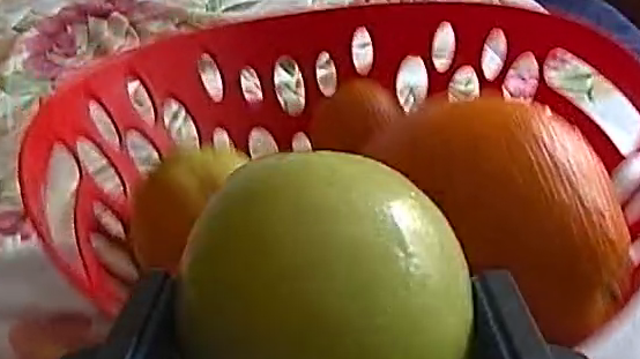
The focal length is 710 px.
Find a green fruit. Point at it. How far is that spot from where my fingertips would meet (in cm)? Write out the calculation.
Where the fingertips would meet: pixel (327, 289), depth ≈ 13.1 cm
Green fruit: pixel (325, 285), depth ≈ 9.6 cm
Forward = object depth − fingertip depth = 9.6 − 13.1 = -3.5 cm
Right of the fingertips ≈ 0.0 cm
Down from the fingertips ≈ -1.0 cm
Straight-line distance = √(forward² + right² + down²) = √((-3.5)² + 0.0² + (-1.0)²) = 3.6 cm
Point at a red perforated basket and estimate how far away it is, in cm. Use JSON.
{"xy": [248, 82], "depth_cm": 35.6}
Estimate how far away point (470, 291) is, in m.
0.109
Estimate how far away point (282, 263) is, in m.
0.098
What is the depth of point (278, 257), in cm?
9.8
